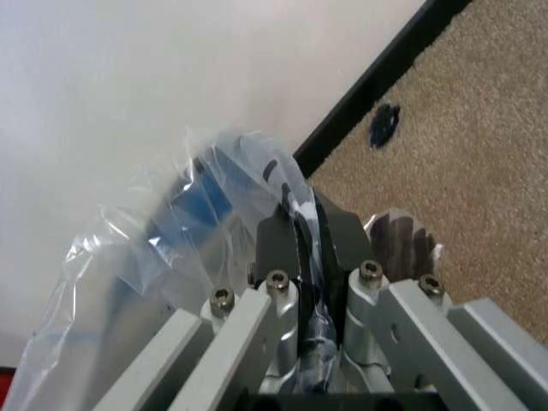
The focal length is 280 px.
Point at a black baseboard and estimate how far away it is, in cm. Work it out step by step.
Pixel: (426, 25)
Endpoints: (367, 69), (388, 88)
Size in the image = √((388 - 367)² + (88 - 69)²) = 28 px
Physical size ≈ 4.3 cm
Depth = focal length · physical size / size in the image = 280 · 4.3 / 28 = 43.0 cm
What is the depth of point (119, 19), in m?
0.326
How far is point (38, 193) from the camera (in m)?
0.434
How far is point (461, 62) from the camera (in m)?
0.376
